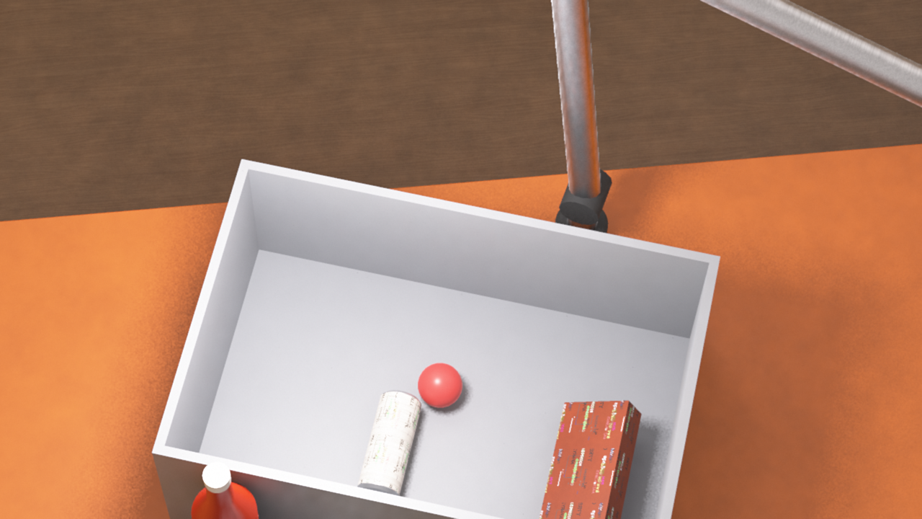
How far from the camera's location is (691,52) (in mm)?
3860

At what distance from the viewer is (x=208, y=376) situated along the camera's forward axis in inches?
109.99

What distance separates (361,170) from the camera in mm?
3743

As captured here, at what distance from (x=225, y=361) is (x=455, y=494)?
0.346m

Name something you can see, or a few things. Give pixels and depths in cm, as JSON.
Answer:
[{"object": "ball", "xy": [439, 385], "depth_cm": 282.5}]

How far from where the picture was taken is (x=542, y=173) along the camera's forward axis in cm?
374.7

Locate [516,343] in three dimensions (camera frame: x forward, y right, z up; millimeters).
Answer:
(2913, 72, -109)

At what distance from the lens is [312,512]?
266.0 cm

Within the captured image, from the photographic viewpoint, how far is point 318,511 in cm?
265.4

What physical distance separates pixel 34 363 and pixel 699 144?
4.396 ft

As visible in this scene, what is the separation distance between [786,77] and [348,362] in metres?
1.256

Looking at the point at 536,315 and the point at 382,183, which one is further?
the point at 382,183

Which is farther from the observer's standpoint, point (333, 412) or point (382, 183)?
point (382, 183)

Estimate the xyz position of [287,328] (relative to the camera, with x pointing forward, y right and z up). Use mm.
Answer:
(2917, -225, -89)

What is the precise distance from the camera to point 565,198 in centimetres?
287.3

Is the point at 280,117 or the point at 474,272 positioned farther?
the point at 280,117

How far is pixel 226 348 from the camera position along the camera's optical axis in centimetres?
287.8

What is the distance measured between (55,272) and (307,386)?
371mm
